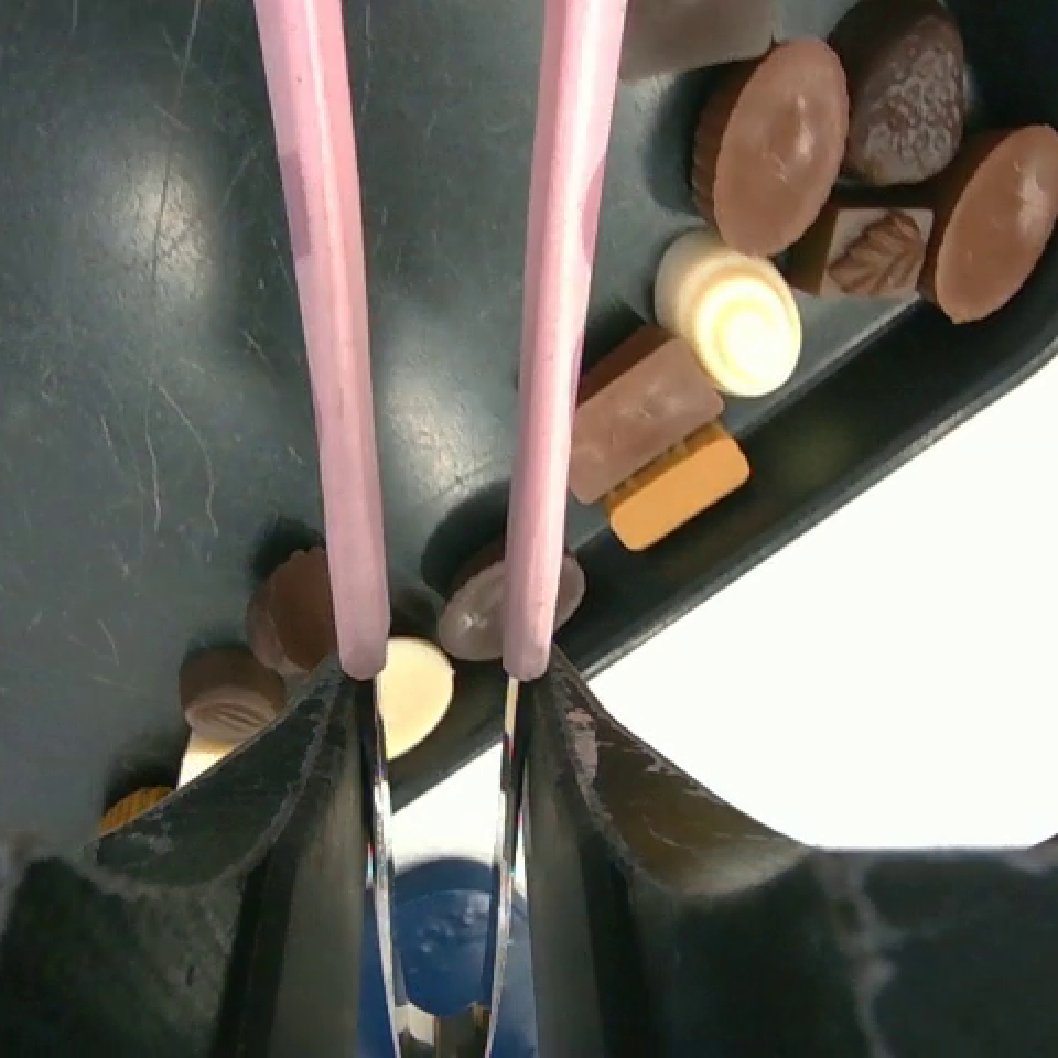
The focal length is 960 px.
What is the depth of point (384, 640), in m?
0.12
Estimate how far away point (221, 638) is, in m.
0.23
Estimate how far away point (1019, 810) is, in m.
0.32
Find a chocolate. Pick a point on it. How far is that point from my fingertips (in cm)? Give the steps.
Where the fingertips would meet: pixel (447, 651), depth ≈ 14.9 cm
Chocolate: pixel (772, 122), depth ≈ 16.7 cm
Ahead = object depth − fingertip depth = 16.7 − 14.9 = 1.8 cm
Right of the fingertips ≈ 5.7 cm
Down from the fingertips ≈ -9.1 cm
Total distance = √(ahead² + right² + down²) = √(1.8² + 5.7² + (-9.1)²) = 10.9 cm
